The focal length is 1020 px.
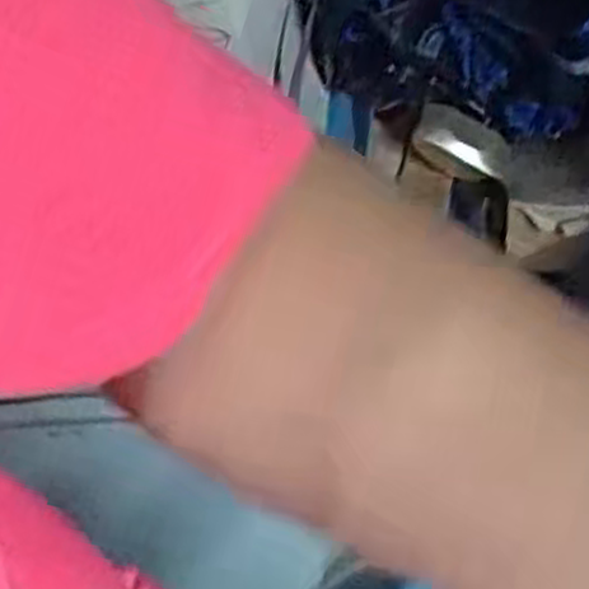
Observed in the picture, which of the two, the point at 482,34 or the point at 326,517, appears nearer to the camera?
the point at 326,517

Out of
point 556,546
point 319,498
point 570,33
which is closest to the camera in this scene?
point 556,546

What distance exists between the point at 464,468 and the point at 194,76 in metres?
0.110

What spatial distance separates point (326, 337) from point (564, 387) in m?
0.056

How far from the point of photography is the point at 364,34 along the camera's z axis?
1.731ft

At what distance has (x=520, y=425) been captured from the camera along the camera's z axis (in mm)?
231

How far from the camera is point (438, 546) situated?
23.8 cm

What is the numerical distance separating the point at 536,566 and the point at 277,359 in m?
0.074

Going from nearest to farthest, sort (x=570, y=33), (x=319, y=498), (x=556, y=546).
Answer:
(x=556, y=546), (x=319, y=498), (x=570, y=33)

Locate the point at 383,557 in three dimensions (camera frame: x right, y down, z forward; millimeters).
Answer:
(22, 65, 251)

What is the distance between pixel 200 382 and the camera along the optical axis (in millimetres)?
252

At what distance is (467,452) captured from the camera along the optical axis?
0.753ft

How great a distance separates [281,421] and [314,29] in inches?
13.25

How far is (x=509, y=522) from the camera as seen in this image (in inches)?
8.78

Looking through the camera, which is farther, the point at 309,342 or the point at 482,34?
the point at 482,34

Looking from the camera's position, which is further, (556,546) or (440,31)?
(440,31)

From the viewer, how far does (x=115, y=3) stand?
22.4 centimetres

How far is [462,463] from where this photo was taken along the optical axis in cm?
22.9

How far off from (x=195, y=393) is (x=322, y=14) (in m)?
0.320

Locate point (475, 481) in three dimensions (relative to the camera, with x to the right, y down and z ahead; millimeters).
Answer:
(41, 42, 228)

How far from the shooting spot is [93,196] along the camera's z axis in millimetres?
233

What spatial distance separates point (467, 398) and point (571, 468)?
28 mm

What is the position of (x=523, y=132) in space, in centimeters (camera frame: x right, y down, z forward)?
(12.5, -8.8, 55.6)
